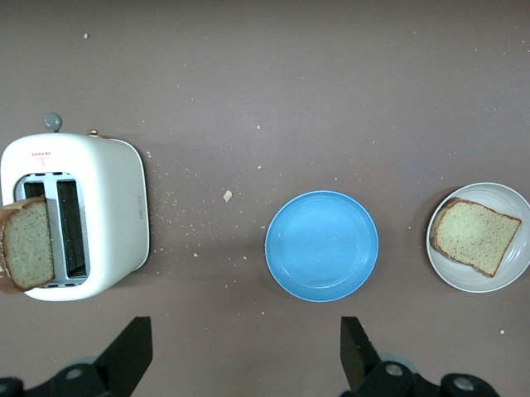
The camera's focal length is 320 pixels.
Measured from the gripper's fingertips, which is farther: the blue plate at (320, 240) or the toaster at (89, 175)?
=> the blue plate
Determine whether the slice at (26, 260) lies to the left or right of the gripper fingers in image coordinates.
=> left
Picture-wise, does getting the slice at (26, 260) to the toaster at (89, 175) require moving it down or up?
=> up
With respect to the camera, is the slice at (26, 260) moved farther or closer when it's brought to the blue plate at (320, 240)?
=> farther
